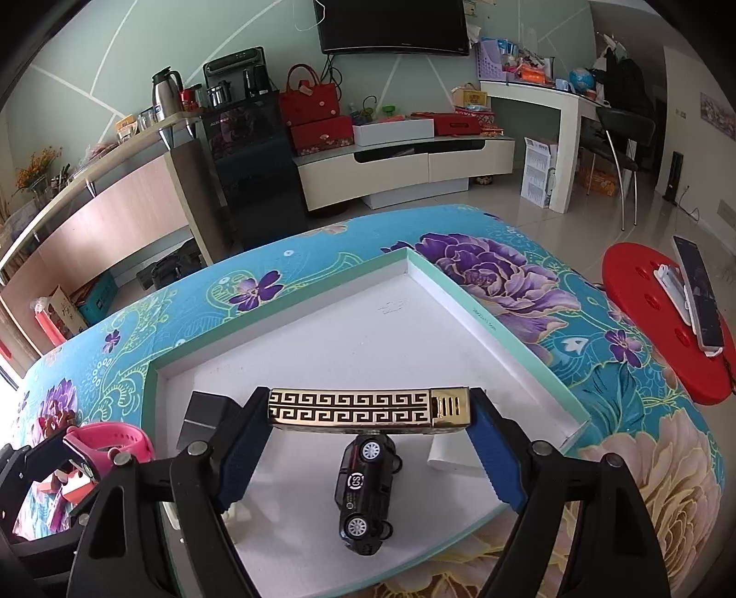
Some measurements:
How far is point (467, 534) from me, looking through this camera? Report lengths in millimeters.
103
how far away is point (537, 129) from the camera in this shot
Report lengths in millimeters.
1587
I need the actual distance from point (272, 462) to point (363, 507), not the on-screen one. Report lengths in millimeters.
82
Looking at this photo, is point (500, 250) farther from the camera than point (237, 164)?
no
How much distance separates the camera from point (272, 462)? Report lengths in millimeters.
170
